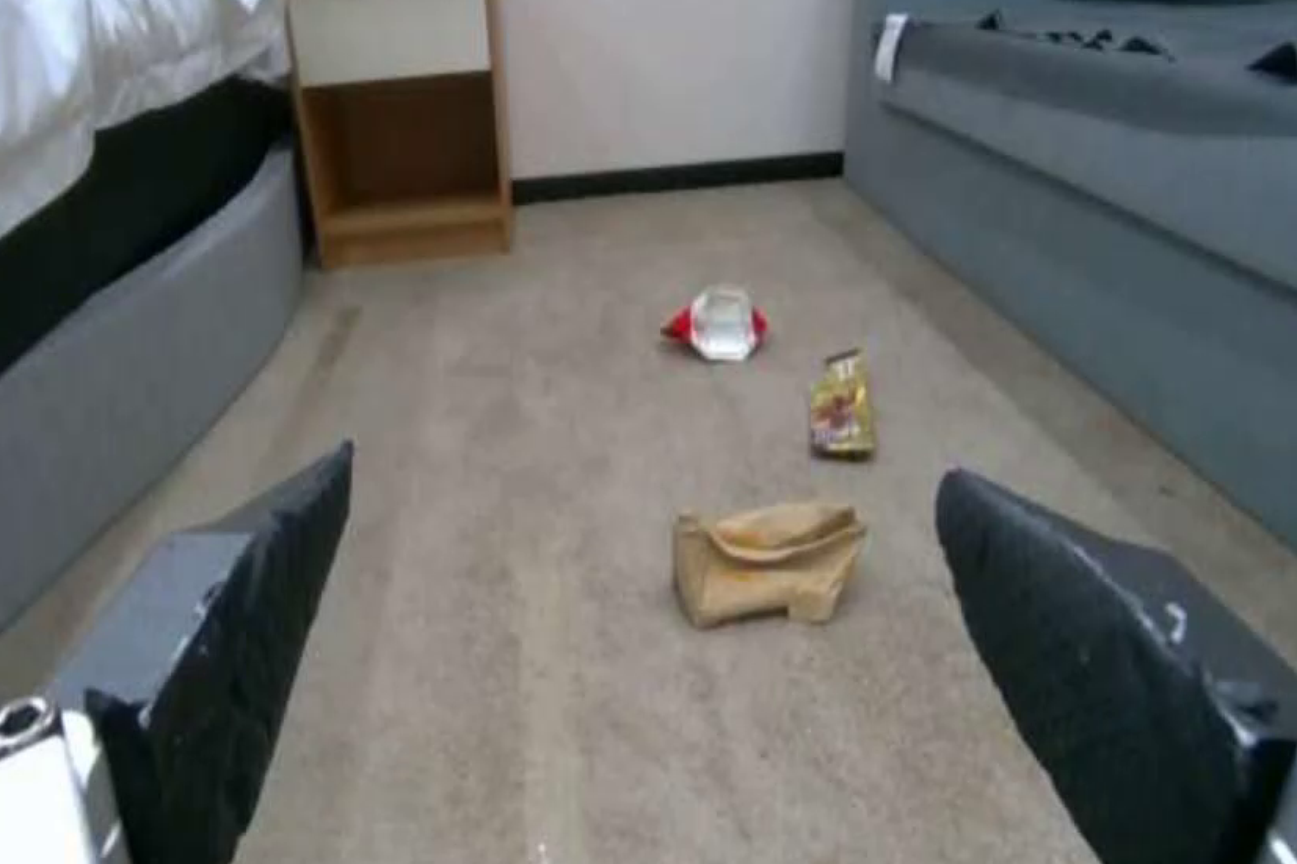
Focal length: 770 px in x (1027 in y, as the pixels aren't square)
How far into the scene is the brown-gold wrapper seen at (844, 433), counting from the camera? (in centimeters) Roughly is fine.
Approx. 94 cm.
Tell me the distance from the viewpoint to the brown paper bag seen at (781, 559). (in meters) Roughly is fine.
Approx. 0.73 m.
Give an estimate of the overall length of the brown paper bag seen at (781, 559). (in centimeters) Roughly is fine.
Approx. 17 cm.
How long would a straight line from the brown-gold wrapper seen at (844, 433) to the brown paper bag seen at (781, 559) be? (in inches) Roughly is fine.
Approx. 11 in.
